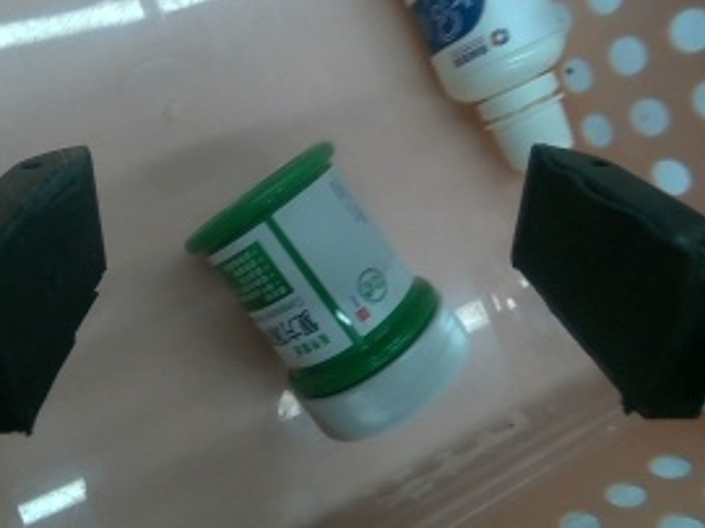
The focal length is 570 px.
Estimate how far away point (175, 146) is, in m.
0.142
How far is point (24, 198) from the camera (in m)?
0.079
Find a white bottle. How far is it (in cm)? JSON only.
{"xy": [459, 11], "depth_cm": 13.2}
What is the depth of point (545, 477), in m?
0.156
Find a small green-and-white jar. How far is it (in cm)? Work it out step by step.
Pixel: (329, 295)
Endpoints: (252, 187), (417, 412)
Size in the image = √((417 - 252)² + (412 - 187)²) = 279 px
Actual size ≈ 5.5 cm
Distance from the camera = focal length · actual size / size in the image = 570 · 5.5 / 279 = 11.2 cm
